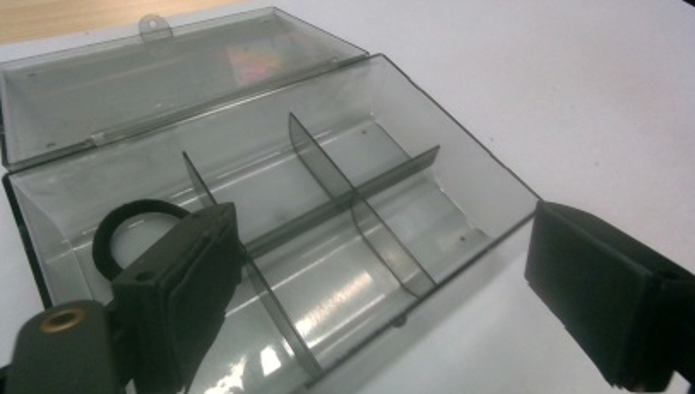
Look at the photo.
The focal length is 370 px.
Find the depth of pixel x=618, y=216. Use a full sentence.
From where the picture was taken, pixel x=618, y=216 is about 233 mm away.
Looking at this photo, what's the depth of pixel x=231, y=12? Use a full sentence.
Seen from the camera, pixel x=231, y=12 lies at a depth of 287 mm.
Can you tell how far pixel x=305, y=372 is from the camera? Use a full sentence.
The depth of pixel x=305, y=372 is 153 mm.
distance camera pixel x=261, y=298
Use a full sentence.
In this image, the depth of pixel x=261, y=298 is roughly 163 mm.
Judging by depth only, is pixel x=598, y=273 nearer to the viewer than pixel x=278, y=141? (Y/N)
Y.
